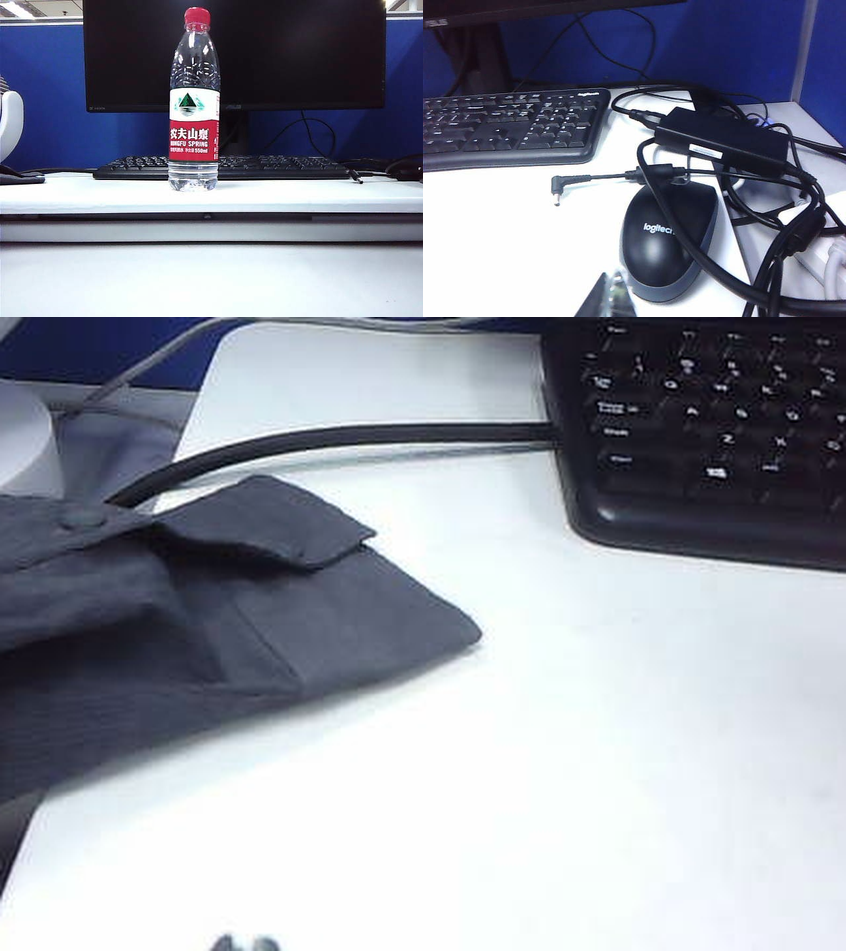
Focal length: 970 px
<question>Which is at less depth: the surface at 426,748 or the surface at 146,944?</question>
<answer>surface at 146,944</answer>
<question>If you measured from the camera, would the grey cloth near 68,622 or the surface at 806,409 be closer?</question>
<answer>grey cloth near 68,622</answer>
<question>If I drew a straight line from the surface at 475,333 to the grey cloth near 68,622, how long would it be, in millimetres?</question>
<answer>346</answer>
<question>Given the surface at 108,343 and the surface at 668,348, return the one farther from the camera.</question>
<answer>surface at 108,343</answer>
